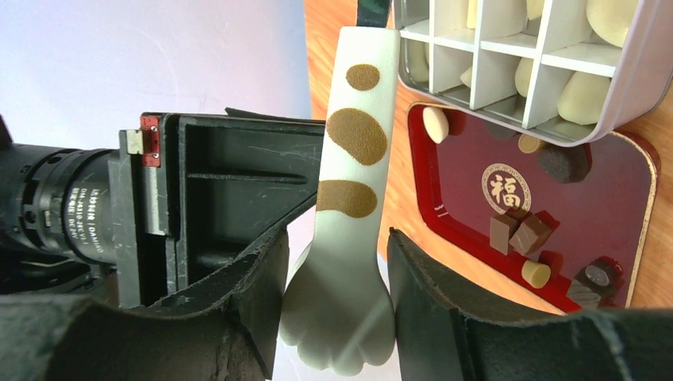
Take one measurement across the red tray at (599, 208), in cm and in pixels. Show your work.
Physical size ≈ 23.7 cm
Edge pixels: (417, 195), (646, 230)
Size in pixels = √((646 - 417)² + (230 - 195)²) = 232 px
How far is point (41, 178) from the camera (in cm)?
15.5
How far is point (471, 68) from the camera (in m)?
0.267
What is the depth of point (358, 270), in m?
0.118
